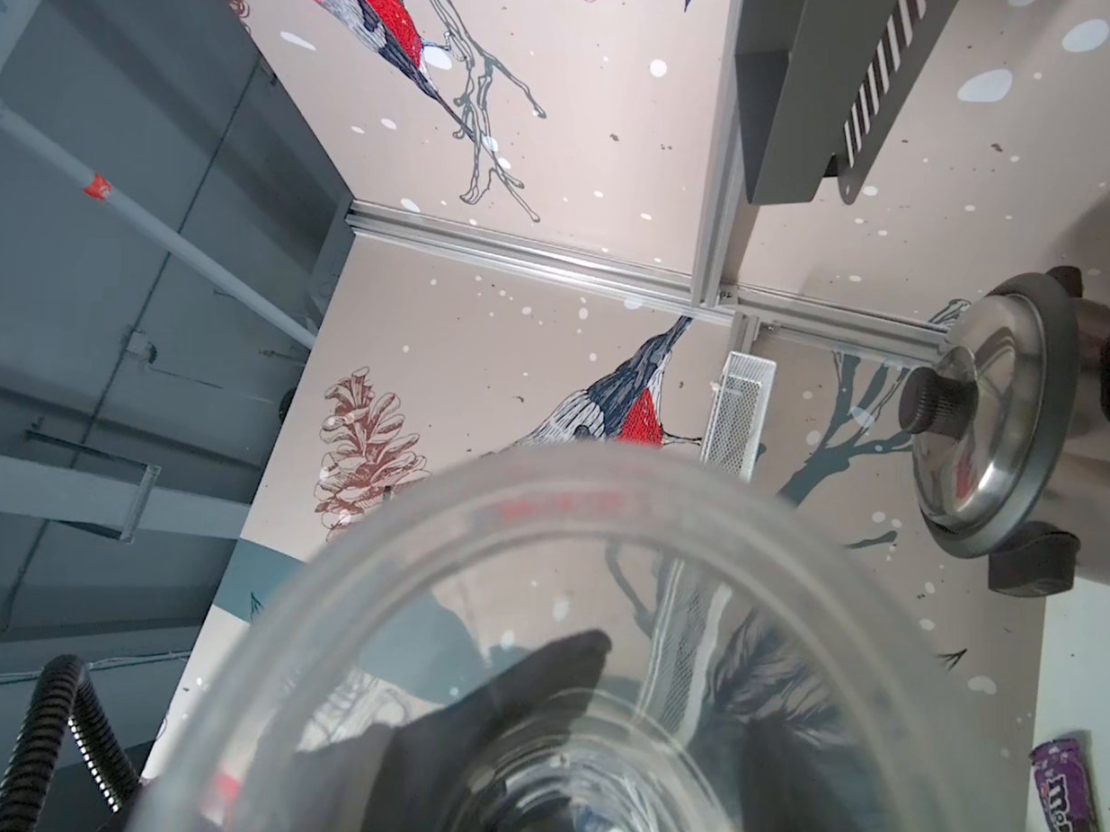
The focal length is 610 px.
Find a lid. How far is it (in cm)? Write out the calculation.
Location: (988, 406)
Edges: (902, 392), (1067, 429)
Size in pixels = sqrt((1067 - 902)^2 + (429 - 392)^2) = 169 px
Real size ≈ 11.2 cm
Depth = focal length * real size / size in pixels = 610 * 11.2 / 169 = 40.4 cm
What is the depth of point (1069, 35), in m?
0.395
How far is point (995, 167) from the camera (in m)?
0.507
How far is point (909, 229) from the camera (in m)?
0.604
